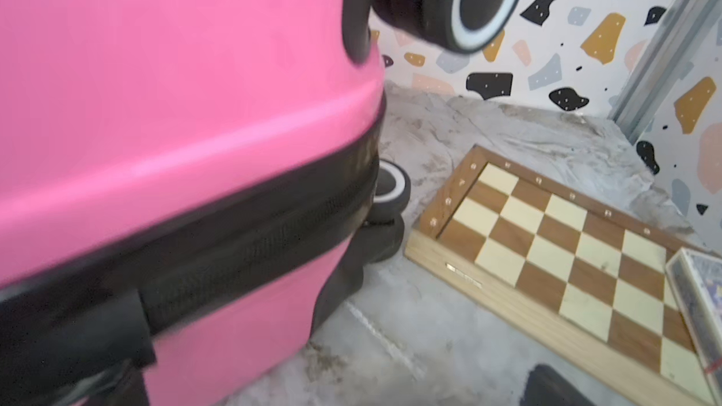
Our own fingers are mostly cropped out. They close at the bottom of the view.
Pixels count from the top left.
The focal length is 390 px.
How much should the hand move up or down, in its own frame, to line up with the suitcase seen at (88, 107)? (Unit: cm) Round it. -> 6 up
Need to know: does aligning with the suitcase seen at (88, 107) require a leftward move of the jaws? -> Yes.
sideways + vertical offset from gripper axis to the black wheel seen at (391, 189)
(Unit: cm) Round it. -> 3 right, 4 down
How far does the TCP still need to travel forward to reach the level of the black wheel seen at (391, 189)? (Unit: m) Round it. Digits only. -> 0.16
